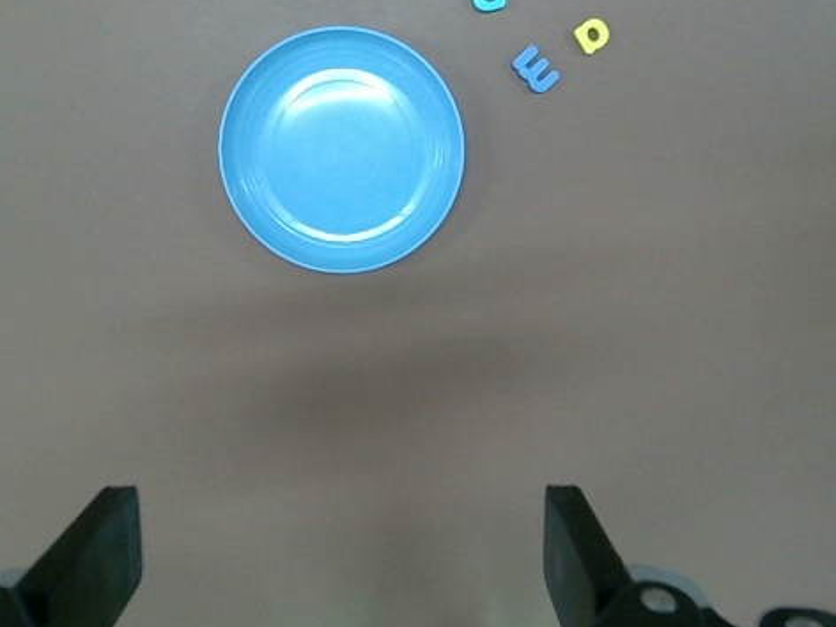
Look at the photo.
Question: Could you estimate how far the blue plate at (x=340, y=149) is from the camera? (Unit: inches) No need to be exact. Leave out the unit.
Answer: 23

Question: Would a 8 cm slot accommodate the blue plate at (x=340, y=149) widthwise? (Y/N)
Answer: N

